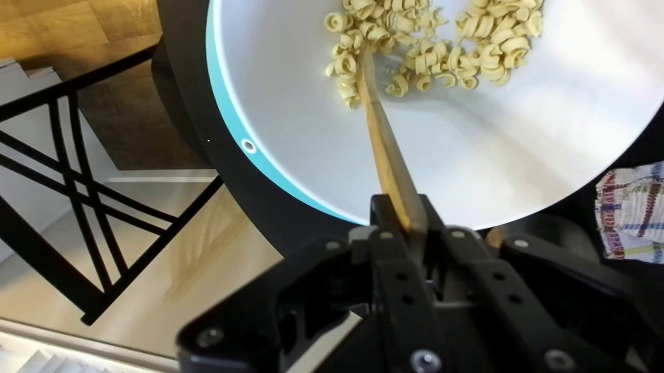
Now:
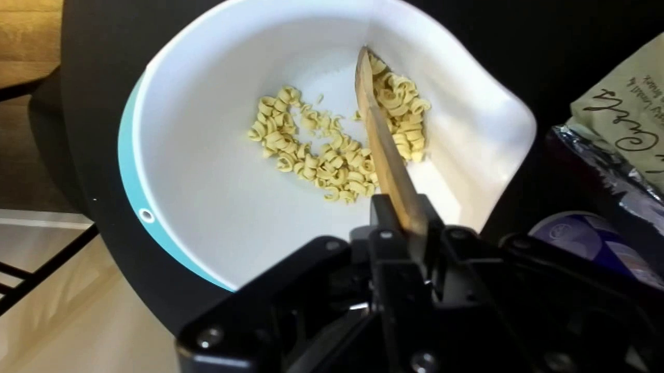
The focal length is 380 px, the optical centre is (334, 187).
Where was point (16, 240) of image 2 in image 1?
[166, 194]
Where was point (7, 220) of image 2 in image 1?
[158, 178]
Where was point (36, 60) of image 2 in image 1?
[155, 31]
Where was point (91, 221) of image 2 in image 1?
[217, 172]
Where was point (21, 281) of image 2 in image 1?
[170, 224]
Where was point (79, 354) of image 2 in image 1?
[223, 286]
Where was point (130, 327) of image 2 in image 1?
[261, 263]
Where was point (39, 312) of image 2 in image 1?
[189, 252]
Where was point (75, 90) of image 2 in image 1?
[172, 31]
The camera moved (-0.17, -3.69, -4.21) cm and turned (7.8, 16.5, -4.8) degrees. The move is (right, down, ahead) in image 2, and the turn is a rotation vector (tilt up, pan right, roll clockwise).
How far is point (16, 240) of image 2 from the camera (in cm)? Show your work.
Match in image 1: (166, 194)
Lens distortion: small
With the camera's turn undone = (166, 194) rotated by (-7.8, -16.5, 4.8) degrees = (6, 231)
Disparity in x = 6 - 16 = -10 px
Pixels from centre = 6 - 334 = -328 px
Depth = (focal length * move right - pixels from centre * move ahead) / disparity = (380 * (-0.17) - (-328) * (-4.21)) / (-10) = (-64.6 - 1380.88) / (-10) = -1445.48 / (-10) = 144.5 cm
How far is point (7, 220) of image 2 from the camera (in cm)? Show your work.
Match in image 1: (158, 178)
Lens distortion: small
With the camera's turn undone = (158, 178) rotated by (-7.8, -16.5, 4.8) degrees = (-2, 211)
Disparity in x = -2 - 7 = -9 px, too small to triangulate
Depth by eye: about 154.3 cm
